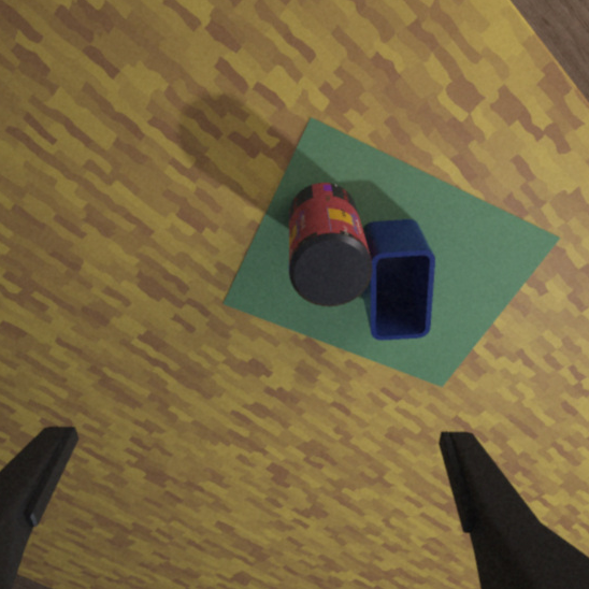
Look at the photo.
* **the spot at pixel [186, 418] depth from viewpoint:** 26.2 in
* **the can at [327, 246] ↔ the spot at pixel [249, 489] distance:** 17.9 in
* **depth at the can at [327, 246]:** 16.1 in
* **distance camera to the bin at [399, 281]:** 22.1 in
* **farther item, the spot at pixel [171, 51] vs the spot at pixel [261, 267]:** the spot at pixel [261, 267]
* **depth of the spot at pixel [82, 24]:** 17.3 in
